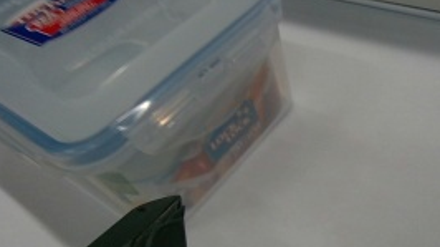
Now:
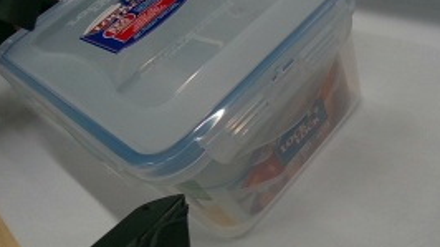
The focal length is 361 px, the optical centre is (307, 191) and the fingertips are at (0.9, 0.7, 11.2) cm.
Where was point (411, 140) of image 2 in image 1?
[343, 142]
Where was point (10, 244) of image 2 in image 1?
out of view
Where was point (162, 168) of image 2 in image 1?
[83, 156]
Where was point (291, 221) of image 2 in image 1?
[224, 218]
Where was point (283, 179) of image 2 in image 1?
[214, 177]
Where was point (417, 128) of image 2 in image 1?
[346, 132]
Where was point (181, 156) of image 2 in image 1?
[103, 145]
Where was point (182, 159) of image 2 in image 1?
[104, 149]
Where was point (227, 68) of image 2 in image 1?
[157, 66]
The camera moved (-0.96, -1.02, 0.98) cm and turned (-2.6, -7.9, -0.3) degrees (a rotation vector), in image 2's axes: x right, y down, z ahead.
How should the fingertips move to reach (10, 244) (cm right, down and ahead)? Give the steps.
Match in image 1: out of view, so can't triangulate
Depth ~ 22.2 cm
Right of the camera = (x - centre x) * depth / focal length = (10 - 307) * 22.2 / 361 = -18.3 cm
Down from the camera = (y - centre y) * depth / focal length = (244 - 191) * 22.2 / 361 = 3.3 cm
From the fingertips = (right, down, depth) - fingertips = (-18.3, 3.3, 22.2) - (0.9, 0.7, 11.2) = (-19.2, 2.6, 11.0) cm
Would the fingertips close on that exact spot? no
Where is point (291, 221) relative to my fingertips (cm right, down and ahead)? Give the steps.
Match in image 1: (224, 218)
Lens distortion: small
With the camera's turn undone = (224, 218) rotated by (2.6, 7.9, 0.3) degrees = (275, 201)
Disparity in y = 201 - 221 = -20 px
Pixels from centre = 201 - 191 = 10 px
Depth = (focal length * move down - pixels from centre * move ahead) / disparity = (361 * (-1.02) - 10 * 0.98) / (-20) = (-368.22 - 9.8) / (-20) = -378.02 / (-20) = 18.9 cm
Right of the camera = (x - centre x) * depth / focal length = (291 - 307) * 18.9 / 361 = -0.8 cm
Down from the camera = (y - centre y) * depth / focal length = (221 - 191) * 18.9 / 361 = 1.6 cm
From the fingertips = (right, down, depth) - fingertips = (-0.8, 1.6, 18.9) - (0.9, 0.7, 11.2) = (-1.7, 0.9, 7.7) cm
Would the fingertips close on that exact spot? no
